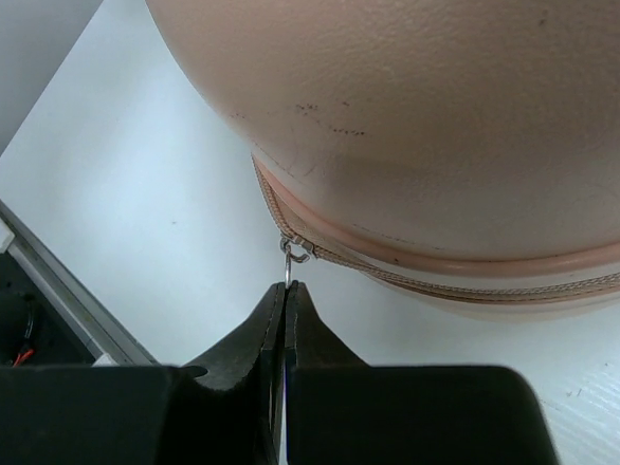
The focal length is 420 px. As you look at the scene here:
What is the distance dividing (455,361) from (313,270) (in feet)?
0.323

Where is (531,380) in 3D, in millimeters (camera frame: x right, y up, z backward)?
(104, -70, -195)

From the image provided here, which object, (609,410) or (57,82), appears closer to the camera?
(609,410)

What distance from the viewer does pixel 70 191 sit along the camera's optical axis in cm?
41.7

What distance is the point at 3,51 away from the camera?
0.522 m

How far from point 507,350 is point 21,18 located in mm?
645

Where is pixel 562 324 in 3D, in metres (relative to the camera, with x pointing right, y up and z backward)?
(0.119, -0.044, -0.196)

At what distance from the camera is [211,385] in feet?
0.208

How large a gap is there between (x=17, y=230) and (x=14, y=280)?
0.225ft

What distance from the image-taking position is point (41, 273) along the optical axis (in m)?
0.384

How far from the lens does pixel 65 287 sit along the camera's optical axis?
1.226ft

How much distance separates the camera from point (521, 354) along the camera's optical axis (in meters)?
0.200

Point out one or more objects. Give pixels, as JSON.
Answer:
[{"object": "luggage", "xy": [439, 110]}]

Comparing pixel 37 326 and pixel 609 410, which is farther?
pixel 37 326

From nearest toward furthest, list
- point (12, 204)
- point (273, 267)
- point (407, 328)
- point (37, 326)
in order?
point (407, 328), point (273, 267), point (37, 326), point (12, 204)

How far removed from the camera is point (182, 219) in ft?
1.087

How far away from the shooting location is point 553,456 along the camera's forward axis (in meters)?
0.030

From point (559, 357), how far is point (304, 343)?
159 mm
